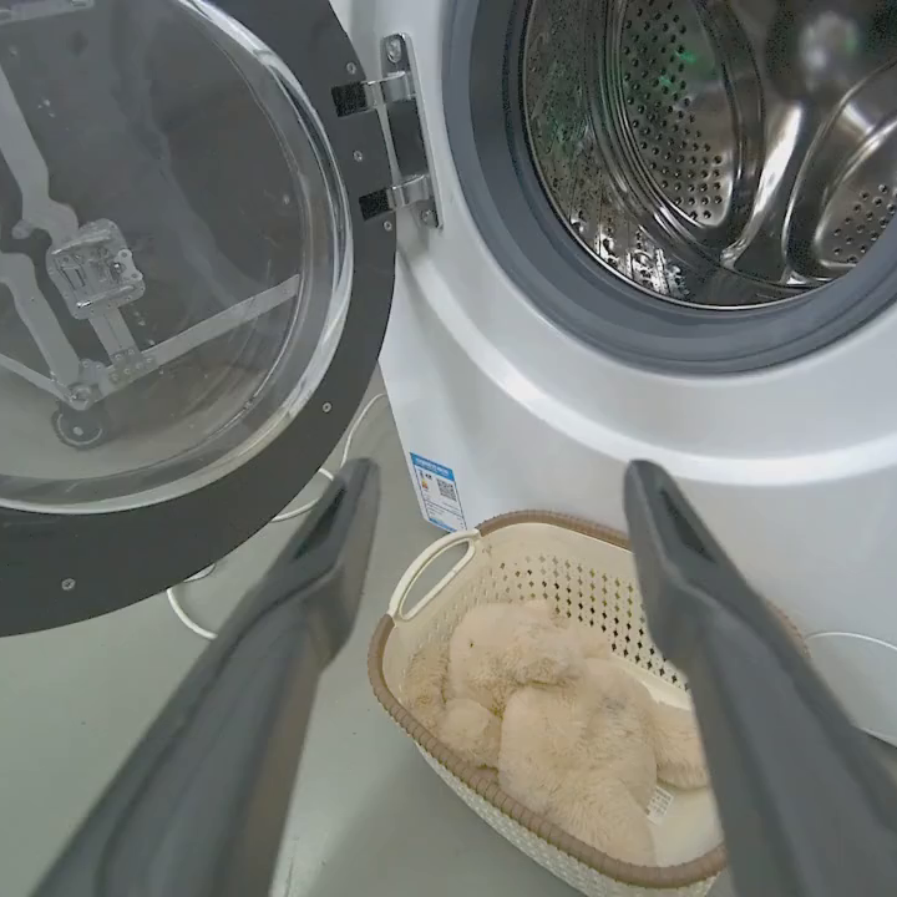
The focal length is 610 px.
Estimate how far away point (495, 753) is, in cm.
47.7
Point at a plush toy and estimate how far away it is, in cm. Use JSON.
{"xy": [528, 699], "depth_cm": 47.2}
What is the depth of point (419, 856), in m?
0.493
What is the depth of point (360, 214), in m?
0.474
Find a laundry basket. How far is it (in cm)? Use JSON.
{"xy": [540, 556], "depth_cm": 59.2}
